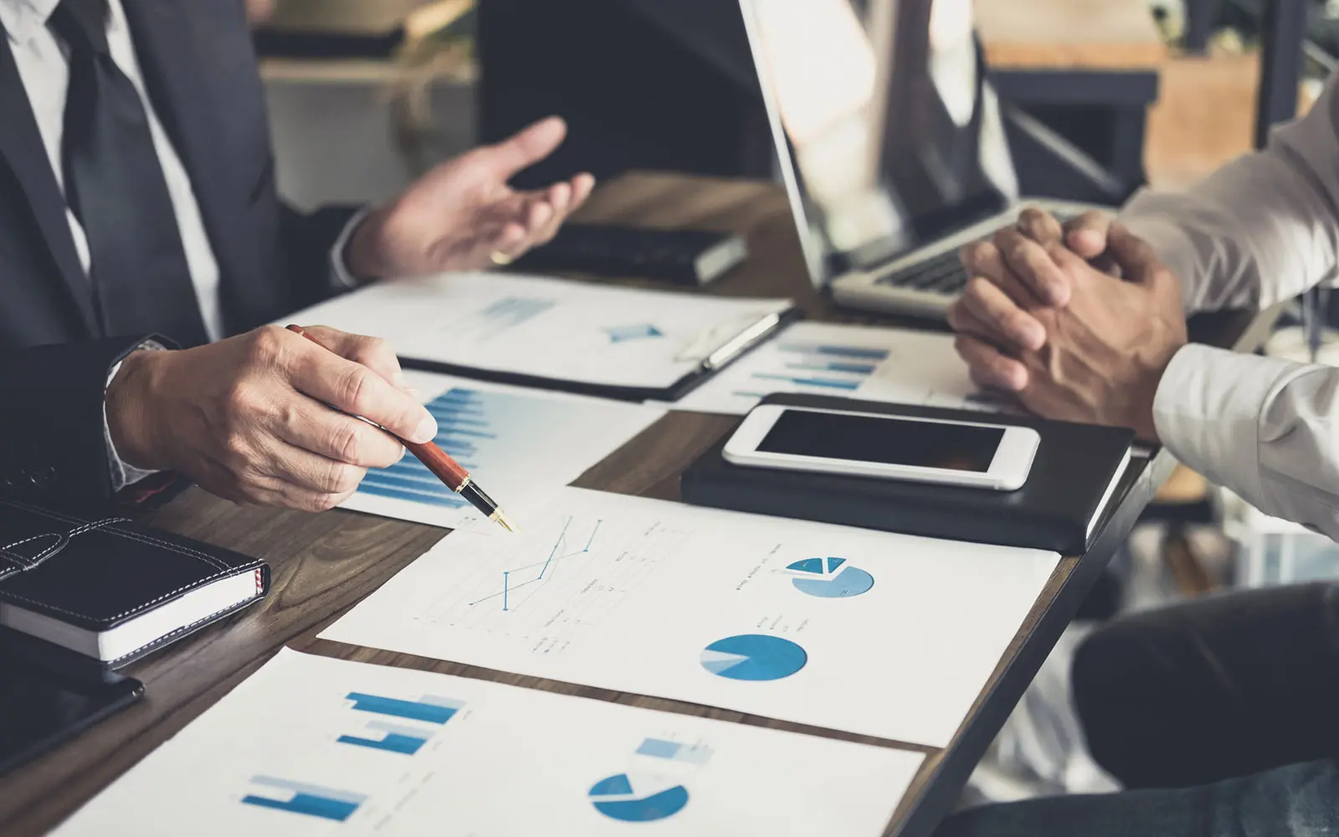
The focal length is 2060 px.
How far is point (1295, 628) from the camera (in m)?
1.125
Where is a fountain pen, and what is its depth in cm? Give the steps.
Location: (441, 465)
Edges: (288, 328), (513, 529)
Size in the image = √((513 - 288)² + (529 - 328)²) = 302 px
Real size ≈ 13.1 cm
Depth = focal length · real size / size in the image = 2060 · 13.1 / 302 = 89.4 cm
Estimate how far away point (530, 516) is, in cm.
92.1
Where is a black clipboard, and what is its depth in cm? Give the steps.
Location: (618, 390)
Edges: (405, 366), (802, 318)
Size in the image = √((802 - 405)² + (366 - 318)²) = 400 px
Real size ≈ 21.2 cm
Depth = focal length · real size / size in the image = 2060 · 21.2 / 400 = 109.2 cm
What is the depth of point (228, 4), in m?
1.322
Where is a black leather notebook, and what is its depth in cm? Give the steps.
Location: (939, 508)
Edges: (682, 484), (1115, 488)
Size in the image = √((1115 - 682)² + (488 - 484)²) = 433 px
Real size ≈ 18.9 cm
Depth = focal length · real size / size in the image = 2060 · 18.9 / 433 = 89.9 cm
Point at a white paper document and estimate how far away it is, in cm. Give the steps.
Location: (718, 613)
Edges: (327, 629), (1018, 629)
Size in the image = 1018 - 327 = 691 px
Real size ≈ 28.0 cm
Depth = focal length · real size / size in the image = 2060 · 28.0 / 691 = 83.5 cm
